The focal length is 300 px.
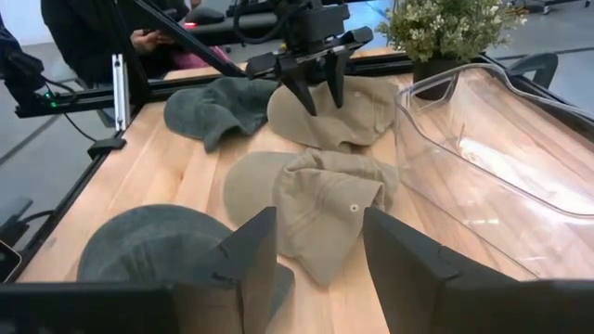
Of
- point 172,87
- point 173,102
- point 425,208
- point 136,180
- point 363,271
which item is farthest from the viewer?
point 172,87

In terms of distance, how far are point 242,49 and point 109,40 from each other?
37.6 cm

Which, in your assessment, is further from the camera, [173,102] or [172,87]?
[172,87]

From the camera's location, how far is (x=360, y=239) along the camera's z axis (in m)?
0.313

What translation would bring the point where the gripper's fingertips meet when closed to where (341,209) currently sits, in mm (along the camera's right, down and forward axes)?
(31, 18, 167)

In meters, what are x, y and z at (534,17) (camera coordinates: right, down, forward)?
(2.530, -1.608, 3.169)

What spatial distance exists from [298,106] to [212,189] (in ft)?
0.586

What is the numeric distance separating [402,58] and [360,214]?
0.485 meters

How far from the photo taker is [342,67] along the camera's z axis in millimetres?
416

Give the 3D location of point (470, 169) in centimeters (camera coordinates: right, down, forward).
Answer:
(22.0, 0.1, 37.8)

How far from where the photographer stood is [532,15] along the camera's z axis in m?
3.226

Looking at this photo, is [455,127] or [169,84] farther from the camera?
[169,84]

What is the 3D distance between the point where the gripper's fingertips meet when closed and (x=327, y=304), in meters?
0.187

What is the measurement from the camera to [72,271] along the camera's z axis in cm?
31.5

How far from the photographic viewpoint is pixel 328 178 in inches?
11.42

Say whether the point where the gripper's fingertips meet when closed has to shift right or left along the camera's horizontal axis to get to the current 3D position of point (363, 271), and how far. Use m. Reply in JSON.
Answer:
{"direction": "right", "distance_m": 0.054}

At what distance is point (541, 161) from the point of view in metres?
0.375

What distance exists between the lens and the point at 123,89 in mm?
570

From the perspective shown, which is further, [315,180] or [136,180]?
[136,180]

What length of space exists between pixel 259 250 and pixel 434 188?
340 millimetres

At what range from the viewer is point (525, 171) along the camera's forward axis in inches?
14.38

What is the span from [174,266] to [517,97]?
559 millimetres

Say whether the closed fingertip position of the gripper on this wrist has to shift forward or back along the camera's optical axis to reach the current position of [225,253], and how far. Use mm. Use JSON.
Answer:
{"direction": "back", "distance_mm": 40}

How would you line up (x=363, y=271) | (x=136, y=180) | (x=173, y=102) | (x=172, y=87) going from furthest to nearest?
(x=172, y=87), (x=173, y=102), (x=136, y=180), (x=363, y=271)

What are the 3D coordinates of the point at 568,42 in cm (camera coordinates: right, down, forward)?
(236.6, -109.8, 259.5)

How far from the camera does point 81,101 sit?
0.625 metres

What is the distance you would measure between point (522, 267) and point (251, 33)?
81.0 cm
